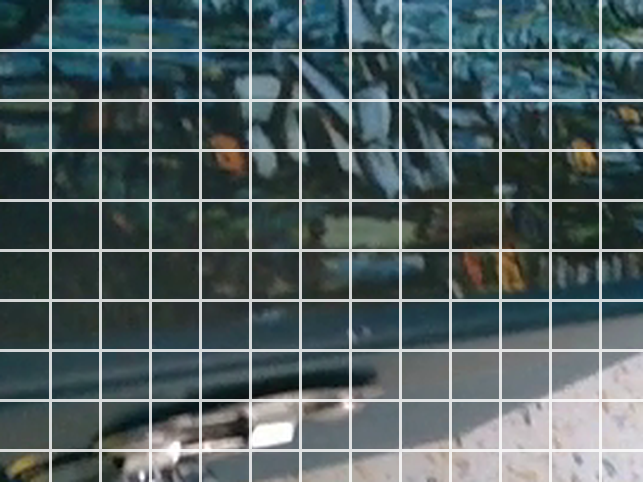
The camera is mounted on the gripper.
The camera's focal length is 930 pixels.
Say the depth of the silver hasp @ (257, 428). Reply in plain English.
Its depth is about 69 millimetres.
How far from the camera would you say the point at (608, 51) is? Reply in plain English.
About 92 millimetres.
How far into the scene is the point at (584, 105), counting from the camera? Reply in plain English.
86 millimetres from the camera.
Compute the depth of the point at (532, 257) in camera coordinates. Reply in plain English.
73 millimetres from the camera.
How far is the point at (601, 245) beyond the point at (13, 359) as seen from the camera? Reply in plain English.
Close to 29 millimetres.
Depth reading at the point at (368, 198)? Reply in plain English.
67 millimetres, roughly.
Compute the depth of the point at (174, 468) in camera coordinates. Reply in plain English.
80 millimetres.
